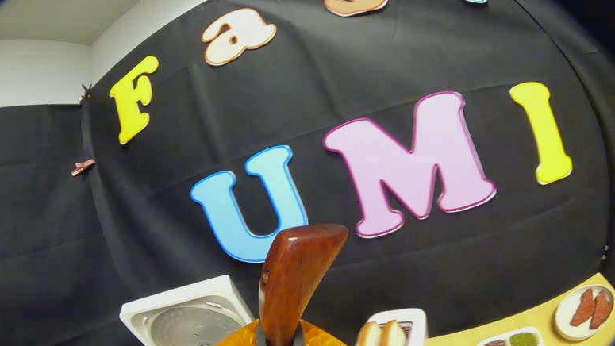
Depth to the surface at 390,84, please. approximately 56.7 centimeters
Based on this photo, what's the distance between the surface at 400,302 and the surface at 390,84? approximately 62.8 centimeters
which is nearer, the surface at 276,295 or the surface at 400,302 the surface at 276,295
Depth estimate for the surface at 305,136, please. approximately 63.7 centimeters
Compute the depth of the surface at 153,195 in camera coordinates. approximately 74.9 centimeters
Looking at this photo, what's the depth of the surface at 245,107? approximately 68.3 centimeters
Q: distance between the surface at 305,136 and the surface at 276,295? approximately 56.4 centimeters
